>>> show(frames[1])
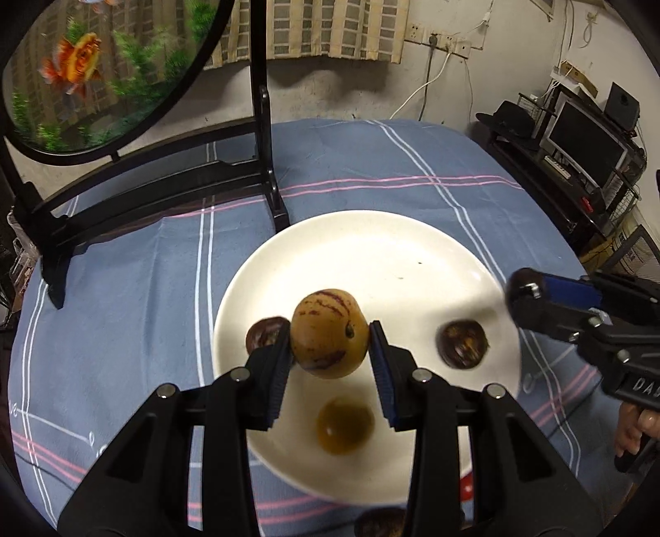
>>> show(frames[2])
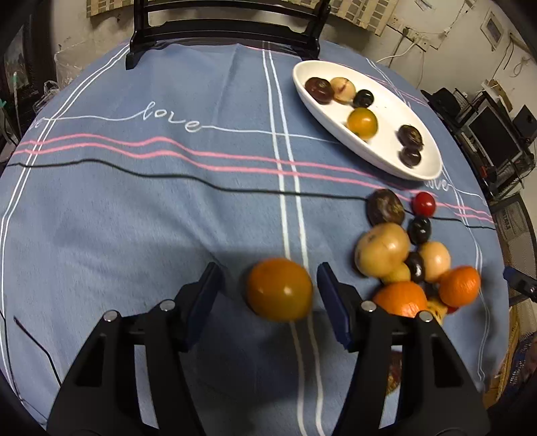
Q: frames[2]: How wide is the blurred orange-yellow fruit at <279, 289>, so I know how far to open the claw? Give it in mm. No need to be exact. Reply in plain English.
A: Measured across, the blurred orange-yellow fruit at <279, 289> comes to 36 mm.
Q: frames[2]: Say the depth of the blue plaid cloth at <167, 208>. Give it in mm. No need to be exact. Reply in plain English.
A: Relative to the camera, the blue plaid cloth at <167, 208> sits at a depth of 135 mm.
